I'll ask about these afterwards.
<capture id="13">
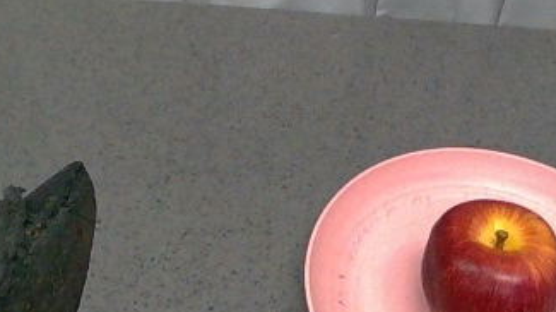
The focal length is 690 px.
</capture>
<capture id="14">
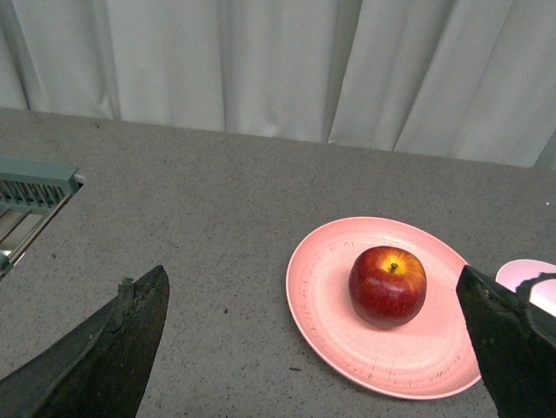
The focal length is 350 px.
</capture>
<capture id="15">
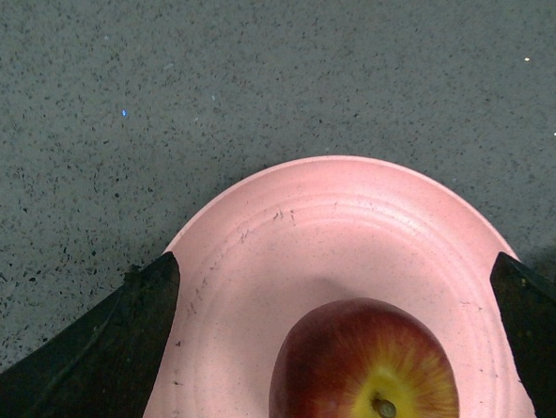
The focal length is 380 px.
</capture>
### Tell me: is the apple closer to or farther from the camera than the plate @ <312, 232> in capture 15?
Closer.

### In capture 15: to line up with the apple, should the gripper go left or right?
Right.

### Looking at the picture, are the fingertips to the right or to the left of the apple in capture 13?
Left.

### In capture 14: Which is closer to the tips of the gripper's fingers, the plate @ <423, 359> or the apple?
The apple.

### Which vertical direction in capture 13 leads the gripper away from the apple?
Up.

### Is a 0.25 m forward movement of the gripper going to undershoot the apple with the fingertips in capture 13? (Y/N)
N.

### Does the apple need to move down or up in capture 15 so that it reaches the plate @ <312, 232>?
Up.

